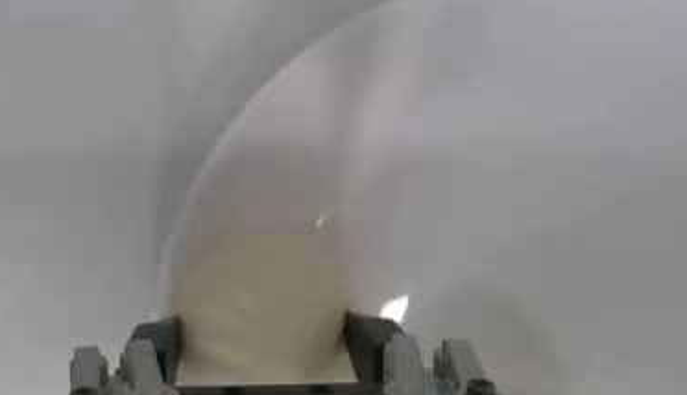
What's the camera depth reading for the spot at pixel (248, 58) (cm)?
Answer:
26.9 cm
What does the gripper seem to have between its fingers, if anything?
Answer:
A blurry cream-coloured object
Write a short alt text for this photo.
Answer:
Blurry wrist-camera view of a gripper over a shiny, curved-edged pale surface
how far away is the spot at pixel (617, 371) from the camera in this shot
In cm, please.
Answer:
27.0 cm
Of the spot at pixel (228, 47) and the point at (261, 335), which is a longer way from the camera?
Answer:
the spot at pixel (228, 47)
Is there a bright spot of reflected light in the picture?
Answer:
Yes, near the right finger
